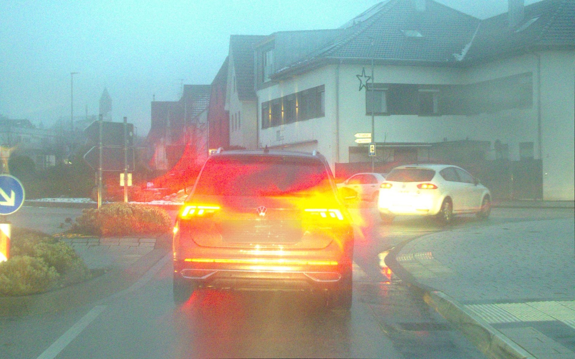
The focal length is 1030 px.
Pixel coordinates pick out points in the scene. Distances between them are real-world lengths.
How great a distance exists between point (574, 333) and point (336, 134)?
4698 centimetres

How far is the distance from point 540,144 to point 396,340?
42.7 meters

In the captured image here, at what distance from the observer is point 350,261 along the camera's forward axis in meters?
9.52

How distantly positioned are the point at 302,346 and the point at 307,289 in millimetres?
792

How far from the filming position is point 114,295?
11.3m

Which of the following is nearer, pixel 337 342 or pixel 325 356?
pixel 325 356

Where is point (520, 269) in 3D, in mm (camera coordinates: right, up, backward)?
(3170, -1256, -13836)

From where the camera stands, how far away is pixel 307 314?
9.56 metres

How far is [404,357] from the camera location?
8.27m

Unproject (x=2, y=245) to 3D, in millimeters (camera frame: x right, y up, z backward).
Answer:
(-2970, -729, -10759)

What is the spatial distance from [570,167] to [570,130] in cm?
175

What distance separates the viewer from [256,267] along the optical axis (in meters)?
9.45

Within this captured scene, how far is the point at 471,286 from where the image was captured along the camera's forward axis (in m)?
11.9

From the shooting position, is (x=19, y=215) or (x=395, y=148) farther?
(x=395, y=148)

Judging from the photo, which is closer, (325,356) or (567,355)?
(567,355)

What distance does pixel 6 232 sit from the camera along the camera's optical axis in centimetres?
1267

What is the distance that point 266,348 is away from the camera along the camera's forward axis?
354 inches

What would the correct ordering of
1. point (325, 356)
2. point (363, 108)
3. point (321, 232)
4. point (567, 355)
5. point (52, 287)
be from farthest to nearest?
point (363, 108) → point (52, 287) → point (321, 232) → point (325, 356) → point (567, 355)

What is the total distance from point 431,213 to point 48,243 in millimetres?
14317

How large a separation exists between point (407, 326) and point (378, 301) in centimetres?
159

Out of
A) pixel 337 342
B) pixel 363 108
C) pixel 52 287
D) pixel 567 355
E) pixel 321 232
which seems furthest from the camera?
pixel 363 108

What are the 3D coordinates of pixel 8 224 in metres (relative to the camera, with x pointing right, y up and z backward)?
(-2.90, -0.51, -10.76)

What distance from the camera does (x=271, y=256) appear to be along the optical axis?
9501 millimetres
